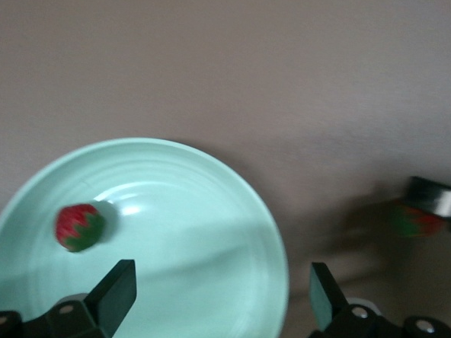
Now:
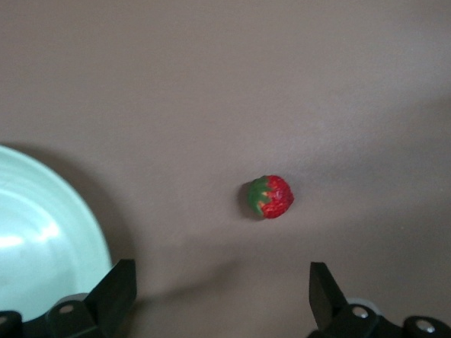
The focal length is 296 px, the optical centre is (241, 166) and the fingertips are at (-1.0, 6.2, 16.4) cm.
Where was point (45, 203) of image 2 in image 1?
[219, 196]
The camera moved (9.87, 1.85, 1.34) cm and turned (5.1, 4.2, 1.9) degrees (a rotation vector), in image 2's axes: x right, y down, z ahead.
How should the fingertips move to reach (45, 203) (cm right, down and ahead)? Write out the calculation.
Same point in image 1: (219, 196)
Lens distortion: small
Without the rotation = (219, 196) rotated by (-5.1, -4.2, -1.9) degrees = (198, 224)
Parallax in x = 198 - 45 = 153 px
Pixels from centre = 198 - 241 = -43 px
Depth = (focal length * move right - pixels from centre * move ahead) / parallax = (296 * 9.87 - (-43) * 1.34) / 153 = (2921.52 - (-57.62)) / 153 = 2979.14 / 153 = 19.5 cm
Right of the camera ≈ -13.1 cm
Down from the camera ≈ 2.4 cm
From the fingertips = (right, down, depth) - fingertips = (-13.1, 2.4, 19.5) - (-1.0, 6.2, 16.4) = (-12.1, -3.8, 3.1) cm
Between the fingers? no
